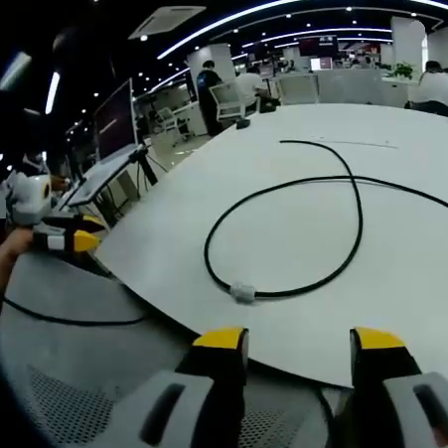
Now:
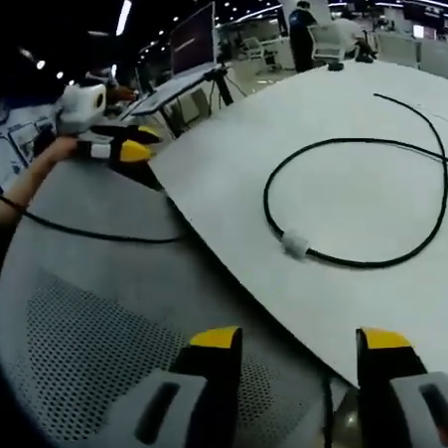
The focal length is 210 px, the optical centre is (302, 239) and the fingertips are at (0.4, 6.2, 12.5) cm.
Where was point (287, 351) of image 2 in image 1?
[272, 382]
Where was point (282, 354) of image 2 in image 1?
[268, 385]
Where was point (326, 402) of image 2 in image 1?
[324, 411]
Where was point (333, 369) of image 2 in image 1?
[320, 382]
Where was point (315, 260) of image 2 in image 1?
[264, 300]
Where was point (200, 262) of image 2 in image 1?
[167, 336]
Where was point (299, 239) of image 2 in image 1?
[246, 287]
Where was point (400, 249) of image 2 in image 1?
[332, 265]
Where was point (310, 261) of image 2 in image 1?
[260, 302]
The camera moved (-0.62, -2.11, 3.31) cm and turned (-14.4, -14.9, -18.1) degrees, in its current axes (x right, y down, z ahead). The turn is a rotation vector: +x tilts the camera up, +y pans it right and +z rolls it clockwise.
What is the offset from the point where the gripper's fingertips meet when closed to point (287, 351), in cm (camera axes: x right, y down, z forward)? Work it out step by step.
Match in image 1: (272, 382)
Lens distortion: too large to triangulate
Depth by eye ≈ 18.9 cm
Right of the camera ≈ -1.5 cm
Down from the camera ≈ 11.2 cm
From the fingertips = (right, down, depth) - fingertips = (-1.5, 11.2, 18.9) - (0.4, 6.2, 12.5) = (-1.9, 5.0, 6.4) cm
Between the fingers? no
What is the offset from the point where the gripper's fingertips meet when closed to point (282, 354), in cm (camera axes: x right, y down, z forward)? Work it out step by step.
Match in image 1: (268, 385)
Lens distortion: too large to triangulate
Depth by eye ≈ 18.5 cm
Right of the camera ≈ -2.0 cm
Down from the camera ≈ 11.3 cm
From the fingertips = (right, down, depth) - fingertips = (-2.0, 11.3, 18.5) - (0.4, 6.2, 12.5) = (-2.4, 5.1, 6.0) cm
Between the fingers? no
